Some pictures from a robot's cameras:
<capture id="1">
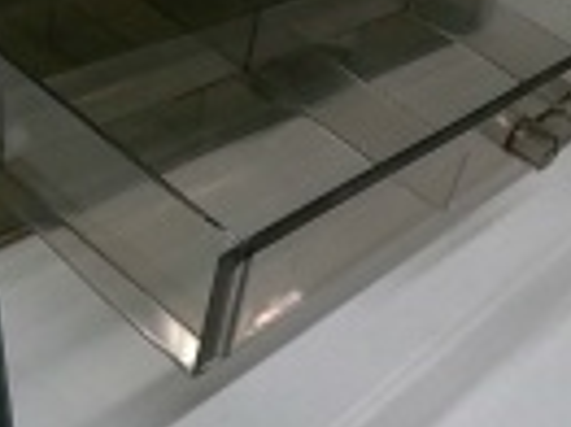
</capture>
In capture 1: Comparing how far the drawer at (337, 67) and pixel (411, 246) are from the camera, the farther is the drawer at (337, 67).
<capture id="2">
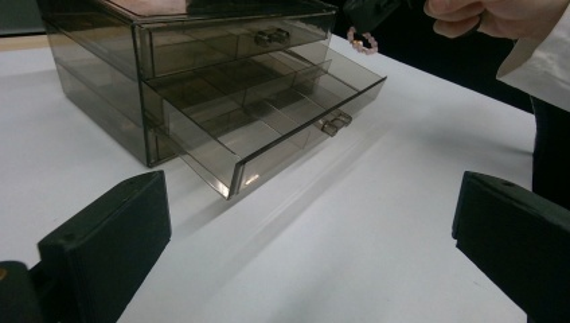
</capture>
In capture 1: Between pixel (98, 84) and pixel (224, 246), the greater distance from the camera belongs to pixel (98, 84).
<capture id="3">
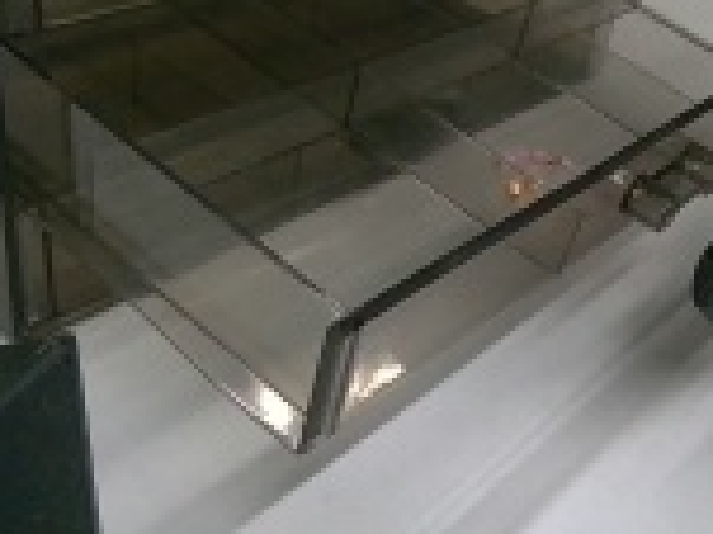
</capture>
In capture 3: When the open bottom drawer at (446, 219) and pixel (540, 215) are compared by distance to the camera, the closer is pixel (540, 215).
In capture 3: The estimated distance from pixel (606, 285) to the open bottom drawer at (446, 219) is 2.0in.
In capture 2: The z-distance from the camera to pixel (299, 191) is 9.4in.
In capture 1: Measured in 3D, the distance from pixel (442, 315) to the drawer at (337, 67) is 4.0in.
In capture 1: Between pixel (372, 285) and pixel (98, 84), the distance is 3.3in.
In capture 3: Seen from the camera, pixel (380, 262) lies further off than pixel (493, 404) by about 1.5in.
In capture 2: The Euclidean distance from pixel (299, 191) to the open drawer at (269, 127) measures 3.6in.
